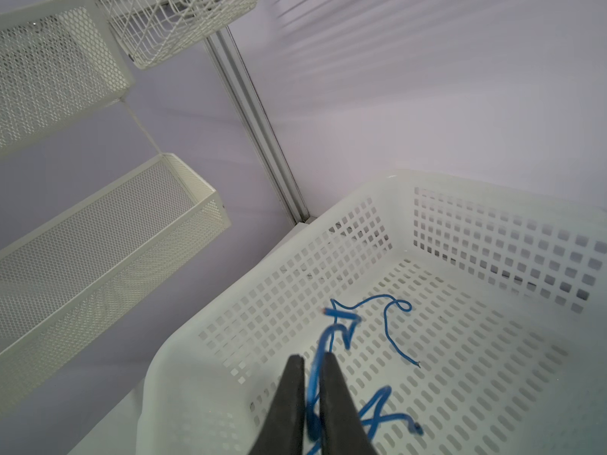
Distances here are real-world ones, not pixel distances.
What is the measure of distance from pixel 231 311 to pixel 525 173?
12.12 inches

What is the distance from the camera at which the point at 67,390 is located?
37.8cm

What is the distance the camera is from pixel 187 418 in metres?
0.226

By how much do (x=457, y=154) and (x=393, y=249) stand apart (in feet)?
0.456

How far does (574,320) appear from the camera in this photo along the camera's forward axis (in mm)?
204

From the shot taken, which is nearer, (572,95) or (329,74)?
(572,95)

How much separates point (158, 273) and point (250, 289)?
100 mm

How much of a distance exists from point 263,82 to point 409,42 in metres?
0.250

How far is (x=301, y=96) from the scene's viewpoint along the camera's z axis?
1.196ft

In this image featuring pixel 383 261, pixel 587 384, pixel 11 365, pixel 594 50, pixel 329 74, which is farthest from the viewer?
pixel 383 261

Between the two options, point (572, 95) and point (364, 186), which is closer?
point (572, 95)

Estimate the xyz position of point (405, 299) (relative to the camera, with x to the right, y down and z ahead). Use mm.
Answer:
(120, 79, 298)

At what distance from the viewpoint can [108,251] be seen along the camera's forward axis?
1.115ft

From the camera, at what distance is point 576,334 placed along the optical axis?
0.204m

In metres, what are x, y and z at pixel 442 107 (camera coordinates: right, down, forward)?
(0.132, -0.106, 0.237)

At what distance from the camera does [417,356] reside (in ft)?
0.823

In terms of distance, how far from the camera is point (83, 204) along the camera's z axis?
31.5cm

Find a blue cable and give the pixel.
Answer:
(344, 315)
